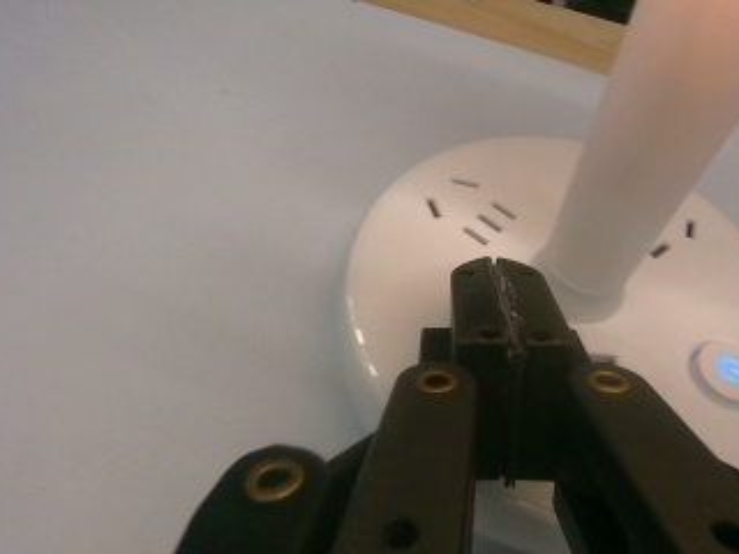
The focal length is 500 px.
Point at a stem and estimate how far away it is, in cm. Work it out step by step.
Position in the image: (668, 139)
Edges: (603, 96), (704, 165)
Apparent span = sqrt((704 - 603)**2 + (165 - 96)**2) = 122 px
Actual span ~ 2.1 cm
Depth = focal length * actual span / apparent span = 500 * 2.1 / 122 = 8.6 cm
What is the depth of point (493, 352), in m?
0.075
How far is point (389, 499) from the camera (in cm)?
5.1
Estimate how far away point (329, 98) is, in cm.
20.8
